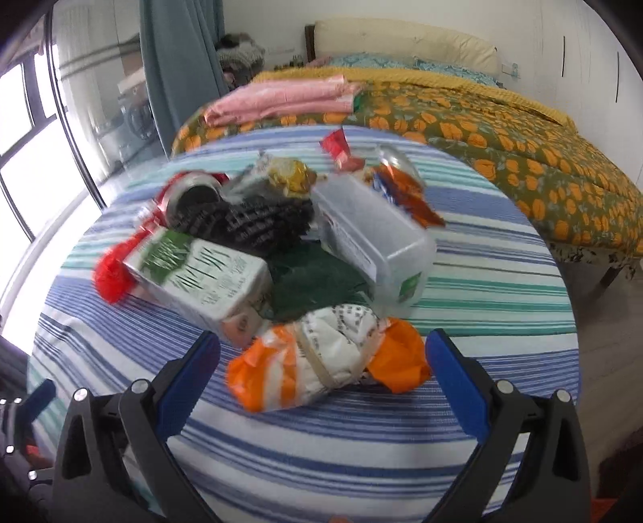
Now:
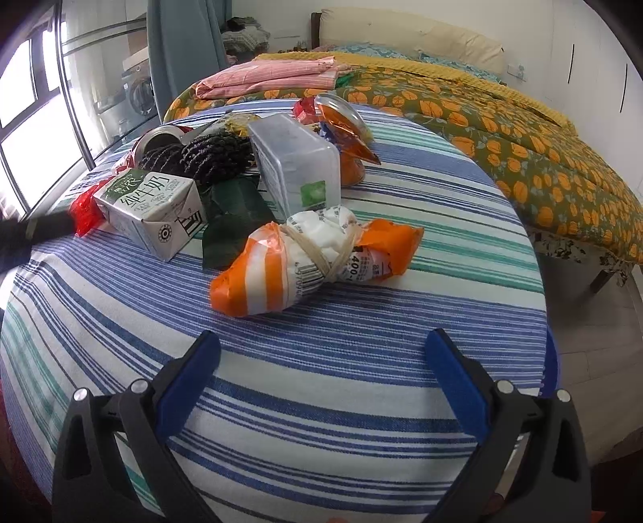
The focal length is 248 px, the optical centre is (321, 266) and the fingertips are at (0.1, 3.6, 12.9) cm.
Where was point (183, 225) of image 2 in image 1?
[256, 308]
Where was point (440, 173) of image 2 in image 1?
[484, 219]
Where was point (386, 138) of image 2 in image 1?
[426, 177]
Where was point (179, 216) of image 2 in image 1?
[252, 301]
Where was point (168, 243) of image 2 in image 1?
[244, 333]
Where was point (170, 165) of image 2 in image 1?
[216, 230]
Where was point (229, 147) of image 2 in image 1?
[291, 216]
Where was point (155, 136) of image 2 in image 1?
[189, 189]
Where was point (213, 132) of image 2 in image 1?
[257, 186]
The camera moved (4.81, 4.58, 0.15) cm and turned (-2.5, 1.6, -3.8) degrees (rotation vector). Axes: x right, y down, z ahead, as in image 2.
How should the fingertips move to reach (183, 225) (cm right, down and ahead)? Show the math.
Same point in image 1: (256, 308)
Lens distortion: too large to triangulate
Estimated depth ≈ 14.7 cm
Right of the camera ≈ -9.3 cm
Down from the camera ≈ -2.8 cm
Offset = (right, down, depth) − fingertips = (-9.3, -2.8, 14.7) − (0.1, 3.6, 12.9) = (-9.4, -6.4, 1.8) cm
Is that point where the fingertips would close? no
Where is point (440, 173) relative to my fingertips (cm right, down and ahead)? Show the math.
Same point in image 1: (484, 219)
Lens distortion: too large to triangulate
Estimated depth ≈ 21.7 cm
Right of the camera ≈ 12.0 cm
Down from the camera ≈ -9.3 cm
Offset = (right, down, depth) − fingertips = (12.0, -9.3, 21.7) − (0.1, 3.6, 12.9) = (11.9, -12.9, 8.8) cm
Is that point where the fingertips would close? no
